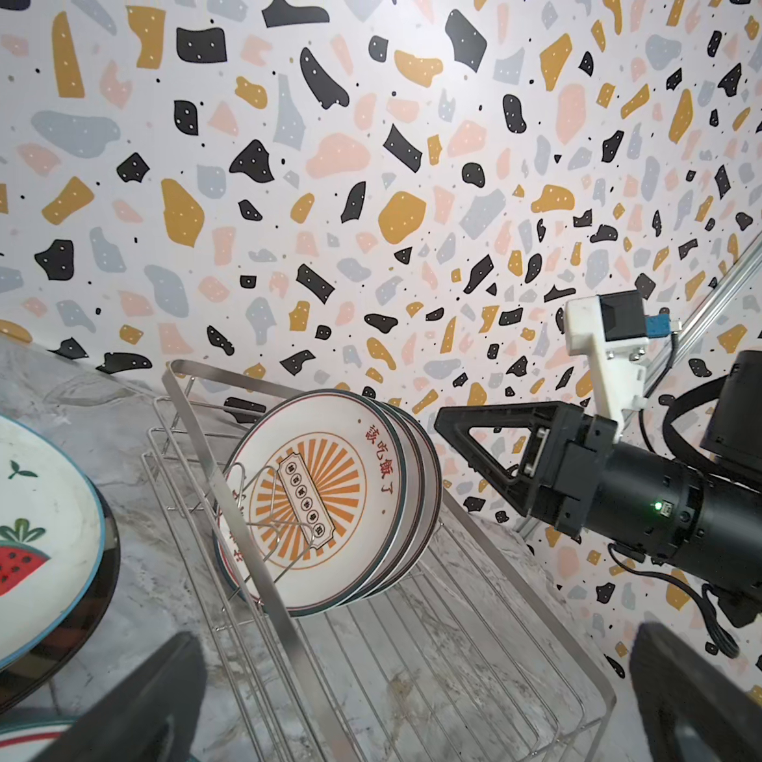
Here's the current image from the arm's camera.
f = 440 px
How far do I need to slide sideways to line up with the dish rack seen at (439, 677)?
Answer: Right 2.7 cm
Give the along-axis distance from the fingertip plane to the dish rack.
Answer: 22.3 cm
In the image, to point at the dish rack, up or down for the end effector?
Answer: Down
